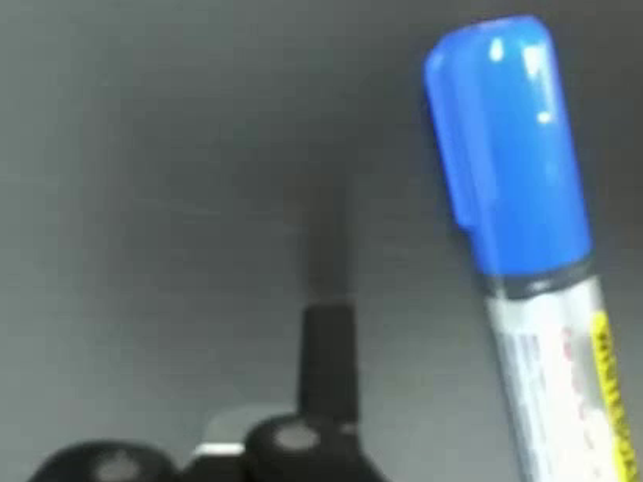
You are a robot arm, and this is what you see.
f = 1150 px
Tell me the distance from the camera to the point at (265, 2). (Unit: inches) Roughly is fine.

Approximately 7 inches.

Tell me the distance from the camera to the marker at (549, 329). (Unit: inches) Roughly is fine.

Approximately 7 inches.

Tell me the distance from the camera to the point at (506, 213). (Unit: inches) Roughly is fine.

Approximately 7 inches.

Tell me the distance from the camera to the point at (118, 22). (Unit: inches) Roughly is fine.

Approximately 7 inches.

